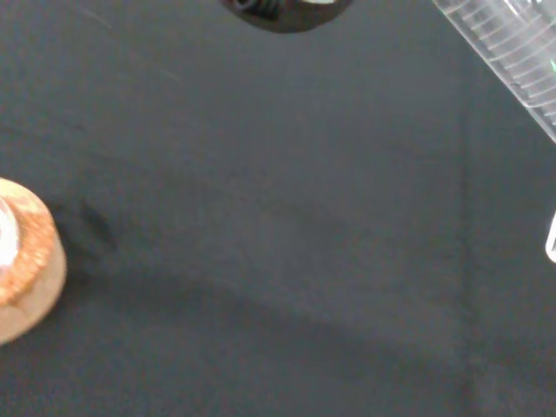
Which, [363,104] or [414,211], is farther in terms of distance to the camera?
[363,104]

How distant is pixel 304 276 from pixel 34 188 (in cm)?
16.2

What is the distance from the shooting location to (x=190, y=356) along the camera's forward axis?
0.259 m

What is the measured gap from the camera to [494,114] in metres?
0.422

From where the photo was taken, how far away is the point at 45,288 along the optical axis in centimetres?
24.9

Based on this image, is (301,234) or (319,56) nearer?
(301,234)

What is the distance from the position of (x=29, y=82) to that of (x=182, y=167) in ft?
0.403

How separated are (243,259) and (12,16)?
0.877ft

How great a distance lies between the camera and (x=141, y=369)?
0.251 m

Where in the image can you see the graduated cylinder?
[508,53]

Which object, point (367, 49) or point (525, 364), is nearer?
point (525, 364)

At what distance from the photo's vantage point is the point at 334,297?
29.4 cm

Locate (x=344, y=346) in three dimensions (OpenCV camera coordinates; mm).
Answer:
(33, 72, 277)

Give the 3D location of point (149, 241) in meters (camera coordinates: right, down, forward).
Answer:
(-0.073, 0.018, 0.296)

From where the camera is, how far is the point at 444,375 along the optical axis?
0.913 feet

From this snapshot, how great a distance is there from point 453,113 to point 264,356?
253 mm

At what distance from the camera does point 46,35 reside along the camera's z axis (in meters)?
0.391

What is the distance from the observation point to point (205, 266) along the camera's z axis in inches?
11.51
